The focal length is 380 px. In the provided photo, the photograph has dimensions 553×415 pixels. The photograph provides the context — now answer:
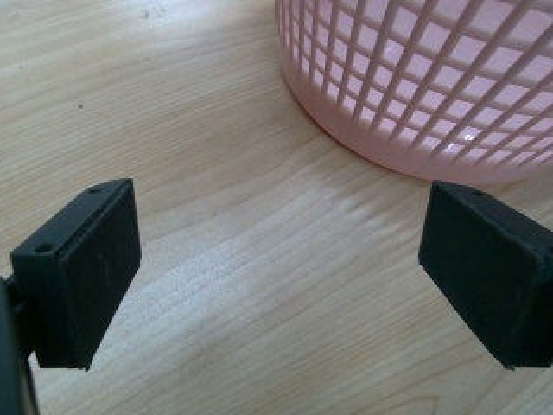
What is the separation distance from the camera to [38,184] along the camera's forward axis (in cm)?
18.0

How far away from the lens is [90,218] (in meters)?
0.081

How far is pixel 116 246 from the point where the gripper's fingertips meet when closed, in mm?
45

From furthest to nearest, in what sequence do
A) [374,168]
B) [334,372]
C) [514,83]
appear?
[374,168] → [334,372] → [514,83]

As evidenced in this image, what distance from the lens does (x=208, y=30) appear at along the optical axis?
232 mm

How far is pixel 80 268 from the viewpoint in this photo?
73 mm

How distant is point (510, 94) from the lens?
5.10 inches

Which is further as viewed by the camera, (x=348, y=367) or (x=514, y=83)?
(x=348, y=367)

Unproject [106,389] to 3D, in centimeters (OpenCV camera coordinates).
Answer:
(-6.8, 7.2, 14.5)

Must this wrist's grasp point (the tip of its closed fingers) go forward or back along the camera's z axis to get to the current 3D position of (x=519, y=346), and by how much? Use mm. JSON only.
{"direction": "back", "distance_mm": 32}

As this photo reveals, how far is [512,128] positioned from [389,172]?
0.060m

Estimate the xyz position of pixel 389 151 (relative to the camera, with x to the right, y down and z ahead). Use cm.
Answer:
(5.3, -2.7, 18.1)

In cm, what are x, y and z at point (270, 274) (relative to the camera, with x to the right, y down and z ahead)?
(-0.3, 3.0, 16.9)

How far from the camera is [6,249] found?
0.541ft

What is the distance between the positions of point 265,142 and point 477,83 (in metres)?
0.102

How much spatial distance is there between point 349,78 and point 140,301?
13.0 cm

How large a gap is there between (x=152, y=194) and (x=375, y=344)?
123 millimetres

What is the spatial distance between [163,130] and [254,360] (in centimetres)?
12.5

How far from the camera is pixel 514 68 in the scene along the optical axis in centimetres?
11.8

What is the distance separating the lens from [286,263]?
0.563 feet

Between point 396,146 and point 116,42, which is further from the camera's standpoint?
point 116,42

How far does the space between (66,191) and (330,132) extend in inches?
5.39

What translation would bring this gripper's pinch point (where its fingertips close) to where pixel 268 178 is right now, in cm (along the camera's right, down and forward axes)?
(-0.3, -1.0, 8.2)

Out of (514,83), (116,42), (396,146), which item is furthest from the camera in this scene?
(116,42)

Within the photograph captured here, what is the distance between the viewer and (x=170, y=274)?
16.6 cm

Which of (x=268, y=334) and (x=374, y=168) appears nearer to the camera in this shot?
(x=268, y=334)

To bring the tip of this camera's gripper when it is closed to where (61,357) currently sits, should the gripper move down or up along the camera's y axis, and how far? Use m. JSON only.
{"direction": "down", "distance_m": 0.035}
